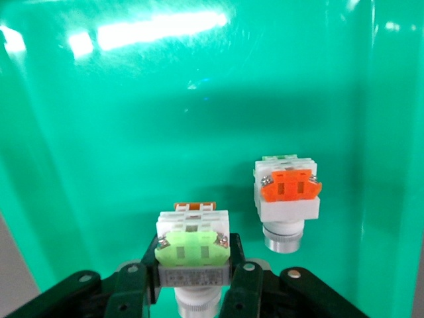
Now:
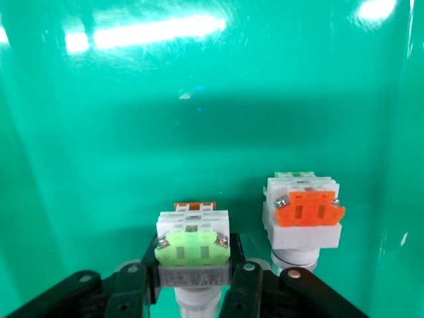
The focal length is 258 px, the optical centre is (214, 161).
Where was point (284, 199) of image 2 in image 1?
[268, 178]
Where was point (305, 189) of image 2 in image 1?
[285, 169]
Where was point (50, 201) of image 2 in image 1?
[70, 190]
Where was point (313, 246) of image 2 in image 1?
[296, 218]
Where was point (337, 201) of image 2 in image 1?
[315, 178]
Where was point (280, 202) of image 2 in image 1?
[265, 181]
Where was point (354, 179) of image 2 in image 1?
[334, 159]
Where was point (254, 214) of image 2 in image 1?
[246, 195]
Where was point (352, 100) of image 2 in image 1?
[326, 89]
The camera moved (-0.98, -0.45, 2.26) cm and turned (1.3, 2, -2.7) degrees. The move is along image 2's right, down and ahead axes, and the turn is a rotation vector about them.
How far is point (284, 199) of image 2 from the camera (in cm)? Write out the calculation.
Same point in image 1: (268, 178)
Lens distortion: small
With the camera's turn undone = (268, 178) rotated by (-1.3, -2, 2.7) degrees = (258, 186)
Parallax in x = 258 - 284 = -26 px
Pixels from centre = 258 - 214 = 44 px
Depth = (focal length × move right - pixels from centre × move ahead) / parallax = (258 × (-0.98) - 44 × 2.26) / (-26) = (-252.84 - 99.44) / (-26) = -352.28 / (-26) = 13.5 cm
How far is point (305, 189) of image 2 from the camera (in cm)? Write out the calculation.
Same point in image 1: (285, 169)
Lens distortion: small
With the camera's turn undone = (285, 169) rotated by (-1.3, -2, 2.7) degrees = (275, 178)
Parallax in x = 275 - 305 = -30 px
Pixels from centre = 275 - 214 = 61 px
Depth = (focal length × move right - pixels from centre × move ahead) / parallax = (258 × (-0.98) - 61 × 2.26) / (-30) = (-252.84 - 137.86) / (-30) = -390.7 / (-30) = 13.0 cm
